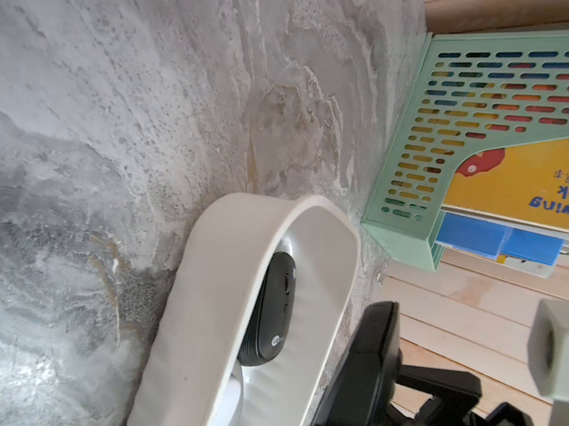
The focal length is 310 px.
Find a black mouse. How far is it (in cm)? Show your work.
Position in the image: (272, 313)
Edge pixels: (255, 365), (291, 257)
Span in the image = sqrt((291 - 255)^2 + (365 - 257)^2) = 114 px
True span: about 9.0 cm
Depth = focal length * true span / span in the image = 310 * 9.0 / 114 = 24.5 cm
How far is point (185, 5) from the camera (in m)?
0.15
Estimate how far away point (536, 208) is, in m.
0.35
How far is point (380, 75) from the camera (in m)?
0.34
